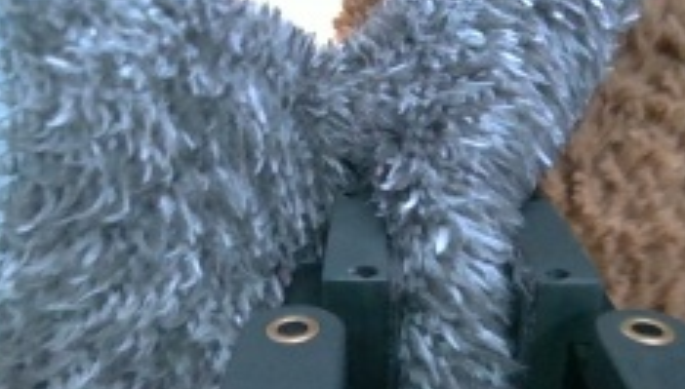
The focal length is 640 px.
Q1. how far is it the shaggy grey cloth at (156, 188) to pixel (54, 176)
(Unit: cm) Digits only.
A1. 1.4

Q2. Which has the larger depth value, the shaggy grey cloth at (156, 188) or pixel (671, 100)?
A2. pixel (671, 100)

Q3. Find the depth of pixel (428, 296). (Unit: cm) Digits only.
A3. 8.8

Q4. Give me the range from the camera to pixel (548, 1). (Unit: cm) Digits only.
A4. 10.0

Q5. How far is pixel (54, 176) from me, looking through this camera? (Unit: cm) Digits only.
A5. 9.8

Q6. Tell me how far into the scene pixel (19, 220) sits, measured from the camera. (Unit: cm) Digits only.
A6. 9.8

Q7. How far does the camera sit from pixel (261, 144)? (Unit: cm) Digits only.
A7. 10.8

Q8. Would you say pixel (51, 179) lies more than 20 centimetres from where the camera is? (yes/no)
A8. no

